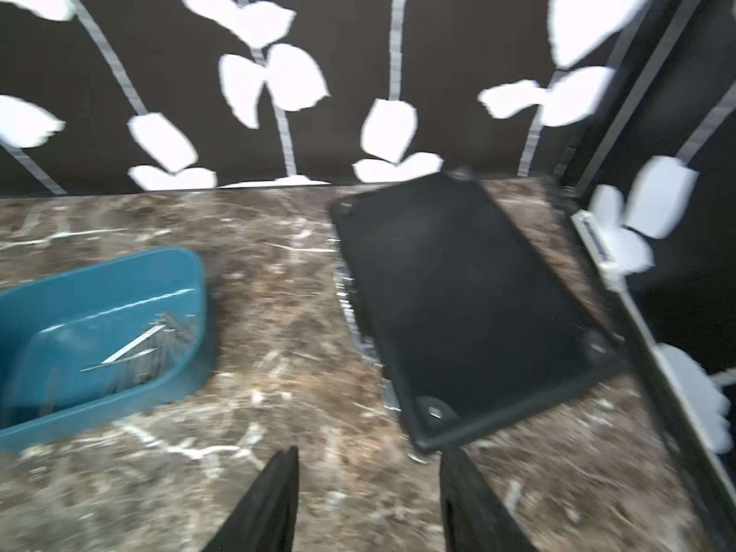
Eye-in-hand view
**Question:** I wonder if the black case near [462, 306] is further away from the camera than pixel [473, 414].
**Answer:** Yes.

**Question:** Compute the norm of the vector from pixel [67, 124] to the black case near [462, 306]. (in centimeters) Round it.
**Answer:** ~63 centimeters.

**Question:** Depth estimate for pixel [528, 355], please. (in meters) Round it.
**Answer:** ~0.27 meters.

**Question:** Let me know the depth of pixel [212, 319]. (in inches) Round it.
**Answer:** ~14 inches.

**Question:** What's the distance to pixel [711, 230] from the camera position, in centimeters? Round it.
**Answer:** ~33 centimeters.

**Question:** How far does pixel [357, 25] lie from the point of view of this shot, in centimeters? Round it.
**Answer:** ~39 centimeters.

